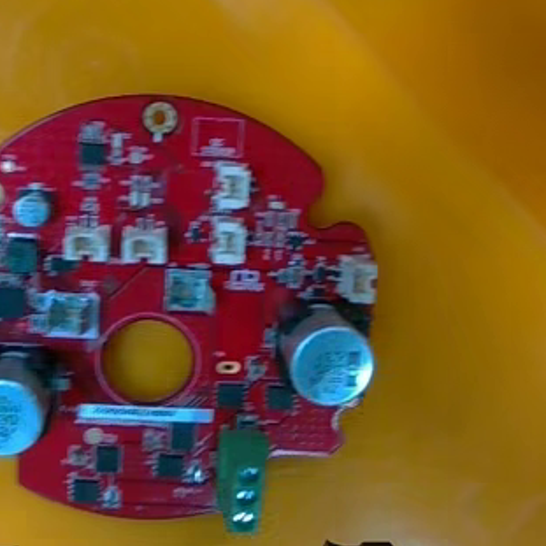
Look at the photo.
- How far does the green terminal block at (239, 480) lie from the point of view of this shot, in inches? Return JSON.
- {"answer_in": 5.4}
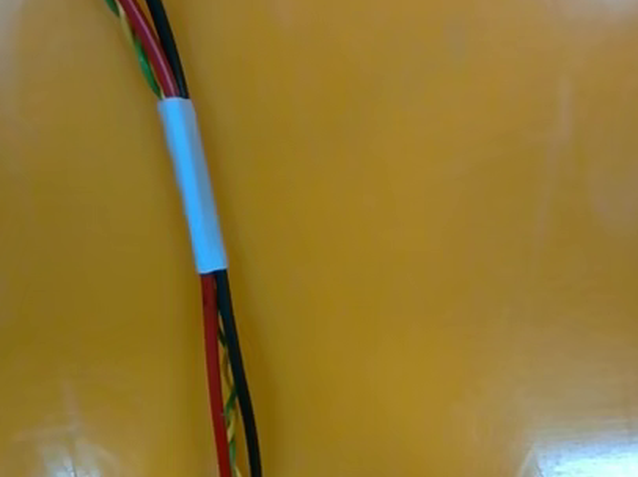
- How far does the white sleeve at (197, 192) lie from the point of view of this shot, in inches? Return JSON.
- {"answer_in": 3.4}
